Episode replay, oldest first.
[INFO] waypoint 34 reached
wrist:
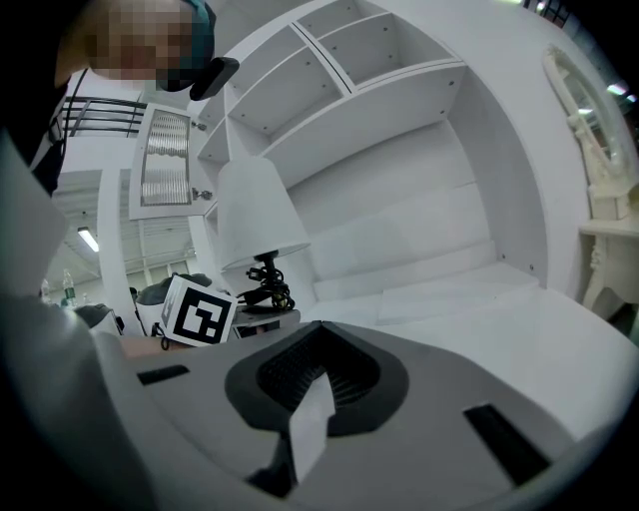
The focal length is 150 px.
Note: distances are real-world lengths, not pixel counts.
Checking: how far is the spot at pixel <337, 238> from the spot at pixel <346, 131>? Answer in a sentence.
The 3D distance between the spot at pixel <337, 238> and the spot at pixel <346, 131> comes to 14.1 inches.
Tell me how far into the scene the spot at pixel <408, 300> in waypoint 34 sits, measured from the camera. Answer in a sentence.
The scene depth at the spot at pixel <408, 300> in waypoint 34 is 14.6 inches.
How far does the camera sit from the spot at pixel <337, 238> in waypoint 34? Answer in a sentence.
Measured from the camera, the spot at pixel <337, 238> in waypoint 34 is 22.5 inches away.
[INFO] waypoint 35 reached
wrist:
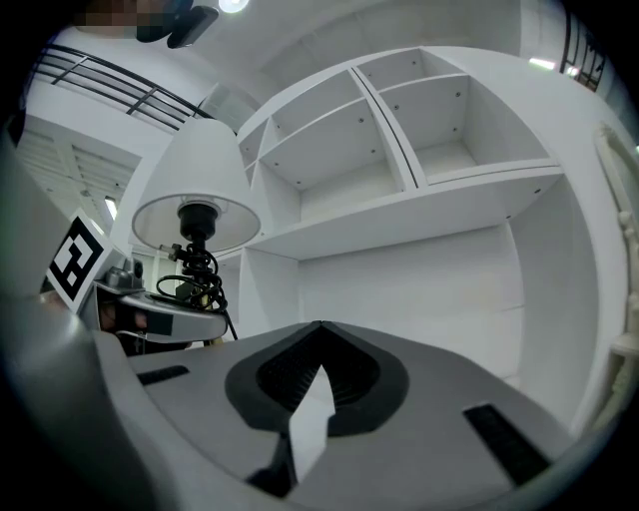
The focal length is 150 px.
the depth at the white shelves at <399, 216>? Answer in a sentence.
The distance between the lens and the white shelves at <399, 216> is 9.5 inches.
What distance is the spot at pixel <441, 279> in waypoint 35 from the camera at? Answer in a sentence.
Judging by eye, the spot at pixel <441, 279> in waypoint 35 is 13.2 inches from the camera.
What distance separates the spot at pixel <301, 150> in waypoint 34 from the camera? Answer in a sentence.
The spot at pixel <301, 150> in waypoint 34 appears at a camera distance of 15.1 inches.
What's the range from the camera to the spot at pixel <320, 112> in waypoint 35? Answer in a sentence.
Relative to the camera, the spot at pixel <320, 112> in waypoint 35 sits at a depth of 20.9 inches.
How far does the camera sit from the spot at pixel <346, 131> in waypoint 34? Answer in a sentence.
The z-distance from the camera to the spot at pixel <346, 131> in waypoint 34 is 13.6 inches.
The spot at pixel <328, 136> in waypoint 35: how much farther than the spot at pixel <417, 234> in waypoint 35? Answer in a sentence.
Along the viewing axis, the spot at pixel <328, 136> in waypoint 35 lies beyond the spot at pixel <417, 234> in waypoint 35 by 2.4 inches.
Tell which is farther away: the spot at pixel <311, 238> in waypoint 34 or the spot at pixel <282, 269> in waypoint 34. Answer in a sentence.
Of the spot at pixel <311, 238> in waypoint 34 and the spot at pixel <282, 269> in waypoint 34, the one sitting further away is the spot at pixel <311, 238> in waypoint 34.
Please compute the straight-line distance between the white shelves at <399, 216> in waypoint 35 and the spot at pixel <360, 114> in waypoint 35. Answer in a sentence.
A straight line from the white shelves at <399, 216> in waypoint 35 to the spot at pixel <360, 114> in waypoint 35 would be 12.5 inches long.
